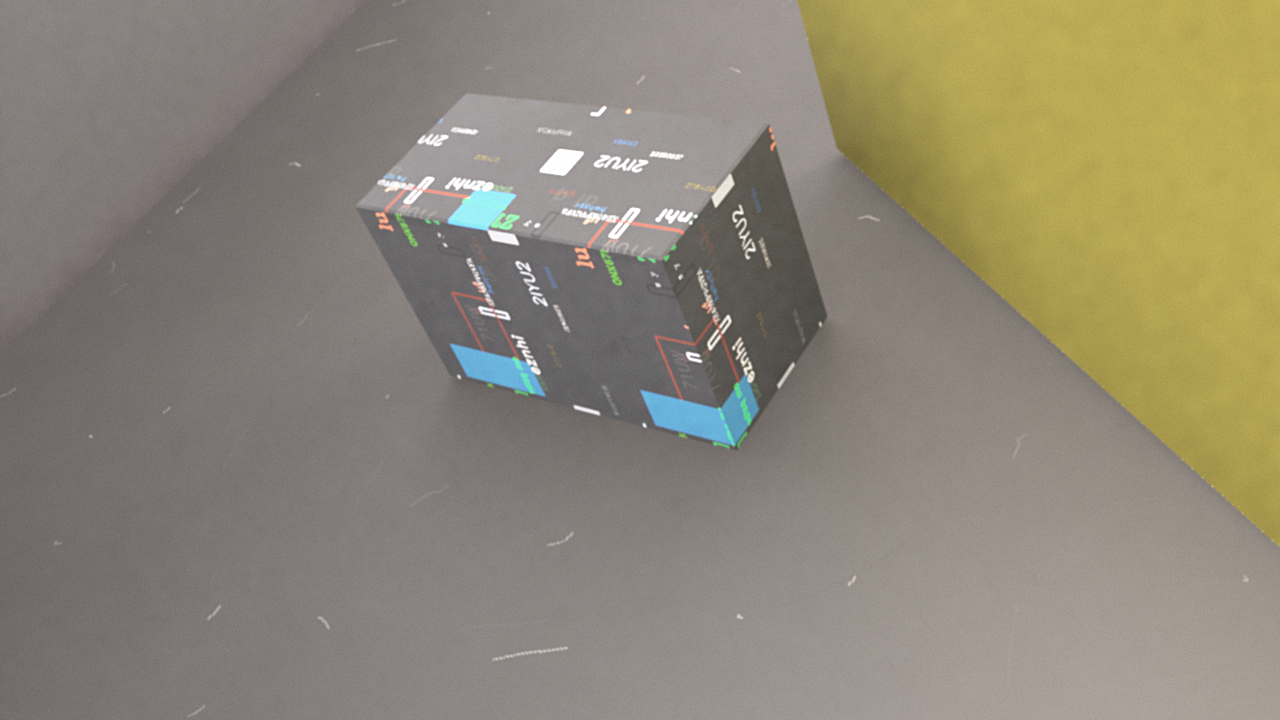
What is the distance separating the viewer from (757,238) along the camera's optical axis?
41.5cm

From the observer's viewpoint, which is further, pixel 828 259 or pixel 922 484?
pixel 828 259

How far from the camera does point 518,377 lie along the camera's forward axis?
47.1 centimetres

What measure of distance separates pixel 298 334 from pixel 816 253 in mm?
206

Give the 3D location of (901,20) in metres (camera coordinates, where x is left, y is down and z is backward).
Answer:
(-0.075, -0.098, -0.404)

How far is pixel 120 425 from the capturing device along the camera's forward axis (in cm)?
54.1

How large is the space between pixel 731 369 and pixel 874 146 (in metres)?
0.11

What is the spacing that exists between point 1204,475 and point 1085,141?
0.10 metres

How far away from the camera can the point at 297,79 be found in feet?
2.33

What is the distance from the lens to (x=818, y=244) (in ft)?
1.60

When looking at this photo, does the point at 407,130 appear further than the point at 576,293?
Yes

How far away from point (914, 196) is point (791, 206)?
0.06 meters

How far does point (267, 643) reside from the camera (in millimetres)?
433

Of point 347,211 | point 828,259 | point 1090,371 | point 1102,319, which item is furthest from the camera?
point 347,211

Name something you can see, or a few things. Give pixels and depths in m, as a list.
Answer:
- box (604, 260): 0.393 m

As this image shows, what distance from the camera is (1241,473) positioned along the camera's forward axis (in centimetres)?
34.5

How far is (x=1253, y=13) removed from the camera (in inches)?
9.90

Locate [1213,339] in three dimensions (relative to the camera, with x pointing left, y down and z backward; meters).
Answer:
(-0.133, -0.005, -0.325)
